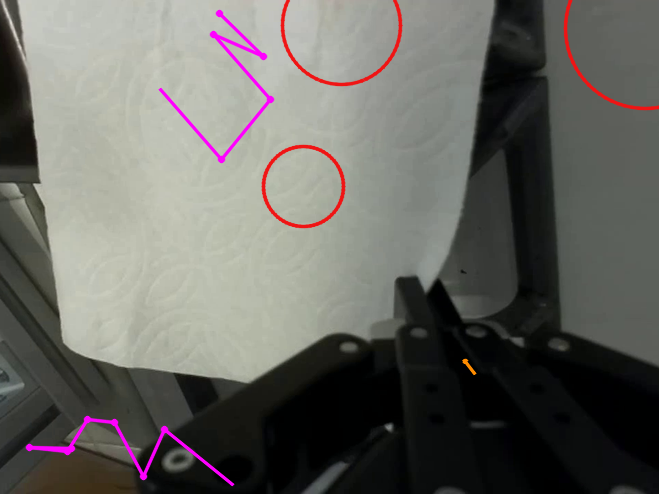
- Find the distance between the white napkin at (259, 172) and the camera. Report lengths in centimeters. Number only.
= 18.7
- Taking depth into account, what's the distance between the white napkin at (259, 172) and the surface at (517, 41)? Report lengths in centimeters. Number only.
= 11.2
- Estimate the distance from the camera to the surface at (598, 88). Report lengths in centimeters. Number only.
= 21.6
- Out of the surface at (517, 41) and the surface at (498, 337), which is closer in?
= surface at (498, 337)
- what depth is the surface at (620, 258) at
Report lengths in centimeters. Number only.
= 24.8
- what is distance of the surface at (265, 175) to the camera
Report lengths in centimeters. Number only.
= 18.7
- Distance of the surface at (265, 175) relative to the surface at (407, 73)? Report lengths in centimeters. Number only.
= 6.3
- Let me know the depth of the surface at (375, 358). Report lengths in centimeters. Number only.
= 12.5
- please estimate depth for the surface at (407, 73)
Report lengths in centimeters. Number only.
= 15.9
